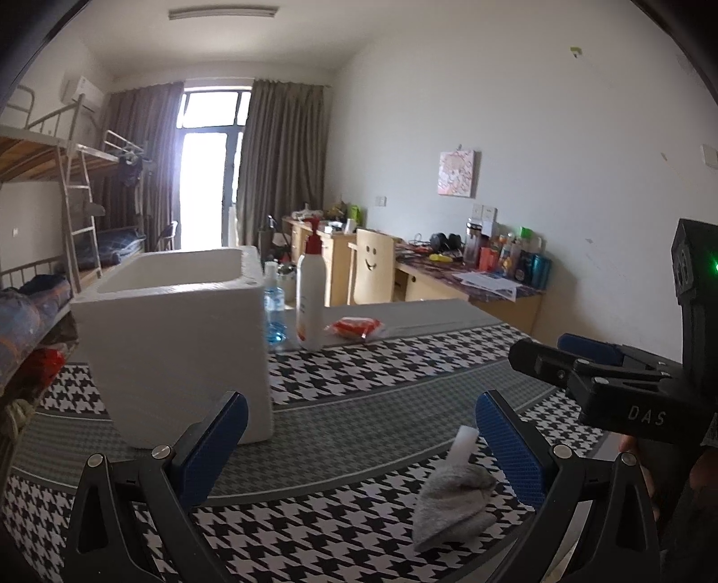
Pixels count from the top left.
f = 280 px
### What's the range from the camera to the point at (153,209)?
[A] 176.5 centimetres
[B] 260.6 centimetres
B

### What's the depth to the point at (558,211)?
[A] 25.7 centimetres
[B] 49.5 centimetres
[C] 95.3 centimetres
C

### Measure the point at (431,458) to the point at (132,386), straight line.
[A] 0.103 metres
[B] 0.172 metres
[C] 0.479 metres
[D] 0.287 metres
D

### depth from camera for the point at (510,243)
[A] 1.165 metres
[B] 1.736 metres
A

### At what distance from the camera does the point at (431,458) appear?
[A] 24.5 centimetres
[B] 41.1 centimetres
A

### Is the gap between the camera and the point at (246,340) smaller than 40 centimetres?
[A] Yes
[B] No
A

